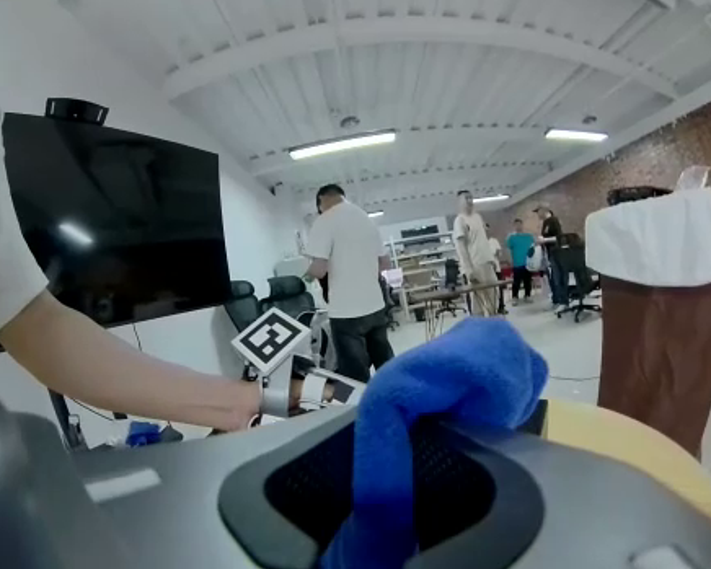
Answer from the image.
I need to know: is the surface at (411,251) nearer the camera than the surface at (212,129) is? no
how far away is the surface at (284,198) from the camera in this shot The distance between the lens and the surface at (284,198) is 4.39 m.
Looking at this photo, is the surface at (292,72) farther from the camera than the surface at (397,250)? no
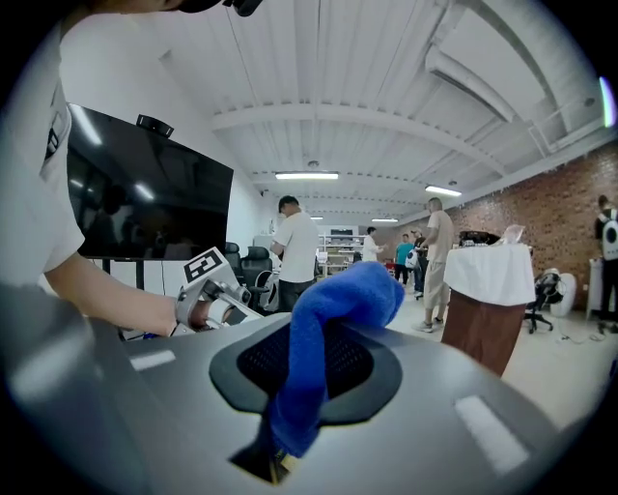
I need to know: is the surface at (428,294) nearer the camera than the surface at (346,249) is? yes
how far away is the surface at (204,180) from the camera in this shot The distance between the lens and the surface at (204,180) is 0.81 m.
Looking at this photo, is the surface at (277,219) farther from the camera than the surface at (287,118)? yes
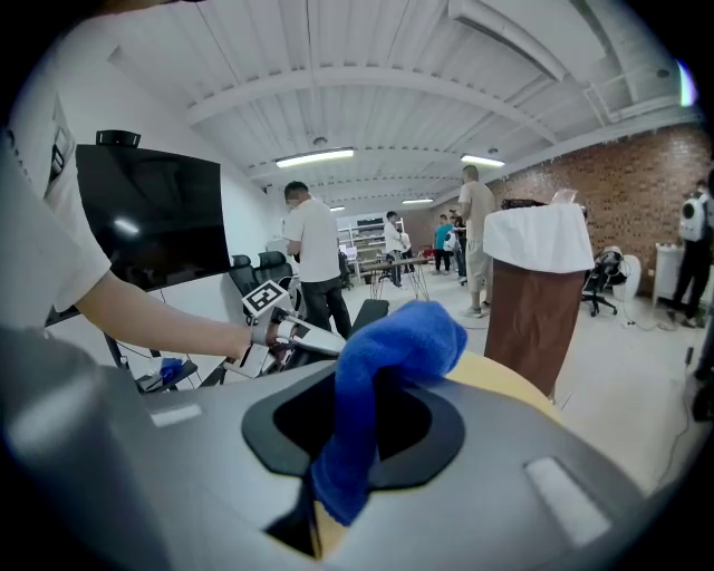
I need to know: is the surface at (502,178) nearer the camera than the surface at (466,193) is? no
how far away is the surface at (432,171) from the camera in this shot The distance between the lens and the surface at (432,171) is 3.94 m.
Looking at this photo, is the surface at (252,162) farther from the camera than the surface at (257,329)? yes
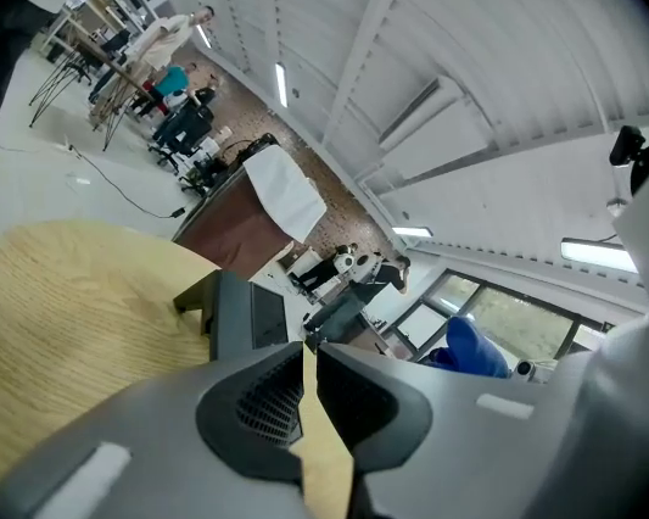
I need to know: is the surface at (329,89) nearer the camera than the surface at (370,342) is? no
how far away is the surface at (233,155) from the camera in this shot The distance between the lens and the surface at (233,155) is 3.58 m.
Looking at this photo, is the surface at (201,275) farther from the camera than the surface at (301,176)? no
